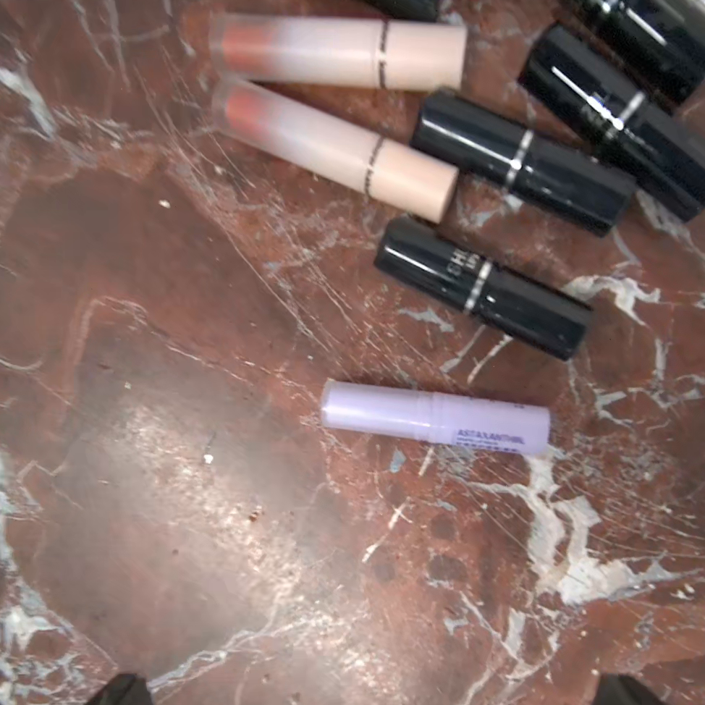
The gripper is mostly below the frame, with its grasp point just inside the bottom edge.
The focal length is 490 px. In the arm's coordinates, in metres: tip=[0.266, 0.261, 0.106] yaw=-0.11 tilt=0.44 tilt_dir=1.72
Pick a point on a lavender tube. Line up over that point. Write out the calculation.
Lavender tube: pixel (432, 417)
Spot straight below the gripper: (403, 542)
Gap right in the image ~ 0.011 m
Gap up in the image ~ 0.047 m
Image right, in the arm's axes = (cos(yaw), sin(yaw)) = (cos(-0.11), sin(-0.11)) = (0.994, -0.110)
Image up, in the arm's axes = (-sin(yaw), cos(yaw)) = (0.110, 0.994)
Move = gap right * image right + gap up * image up = 0.011 * (0.994, -0.110) + 0.047 * (0.110, 0.994) = (0.016, 0.046) m
New position = tip + move = (0.266, 0.261) + (0.016, 0.046) = (0.282, 0.307) m
Length of the move = sqrt(0.016**2 + 0.046**2) = 0.049 m
Lined up before moving (within 0.02 m)? 0.049 >= 0.02, so no
